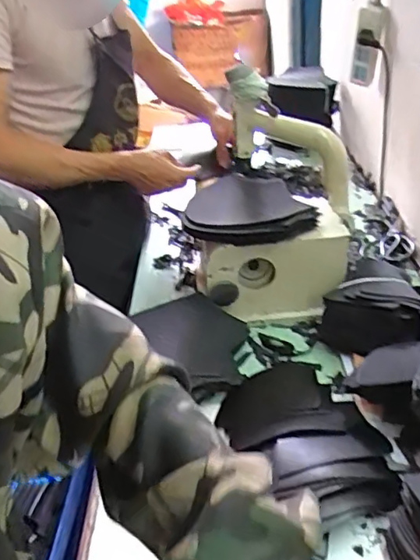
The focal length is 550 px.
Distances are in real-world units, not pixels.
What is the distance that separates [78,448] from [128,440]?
4.2 centimetres

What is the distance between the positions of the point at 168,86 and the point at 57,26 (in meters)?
0.30

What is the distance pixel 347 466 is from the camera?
23.17 inches

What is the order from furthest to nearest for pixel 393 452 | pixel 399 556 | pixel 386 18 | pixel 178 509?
pixel 386 18
pixel 393 452
pixel 399 556
pixel 178 509

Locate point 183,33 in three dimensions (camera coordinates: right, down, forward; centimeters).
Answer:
(-12.7, -120.6, 270.6)

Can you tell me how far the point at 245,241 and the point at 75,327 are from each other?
448 millimetres

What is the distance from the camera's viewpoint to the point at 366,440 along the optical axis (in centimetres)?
62.5

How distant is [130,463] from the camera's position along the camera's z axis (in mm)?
357

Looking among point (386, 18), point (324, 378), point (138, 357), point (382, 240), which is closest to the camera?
point (138, 357)

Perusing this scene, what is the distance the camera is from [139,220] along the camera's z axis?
1060 mm

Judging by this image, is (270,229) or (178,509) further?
(270,229)

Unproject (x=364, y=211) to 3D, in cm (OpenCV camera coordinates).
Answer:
(33.8, -15.0, 118.6)

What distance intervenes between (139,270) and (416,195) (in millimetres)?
602

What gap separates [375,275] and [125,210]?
1.605 ft

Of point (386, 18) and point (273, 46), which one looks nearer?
point (386, 18)

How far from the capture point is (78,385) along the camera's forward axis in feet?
1.18

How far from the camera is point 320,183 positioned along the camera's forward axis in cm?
97.3

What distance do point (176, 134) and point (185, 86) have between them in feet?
2.26

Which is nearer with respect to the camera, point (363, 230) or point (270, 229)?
point (270, 229)

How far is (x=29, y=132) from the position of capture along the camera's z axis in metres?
0.90

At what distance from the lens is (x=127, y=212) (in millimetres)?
1054

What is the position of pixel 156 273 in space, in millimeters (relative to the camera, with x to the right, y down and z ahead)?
(-98, -12, 1022)

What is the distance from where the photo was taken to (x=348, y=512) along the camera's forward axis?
0.56 metres
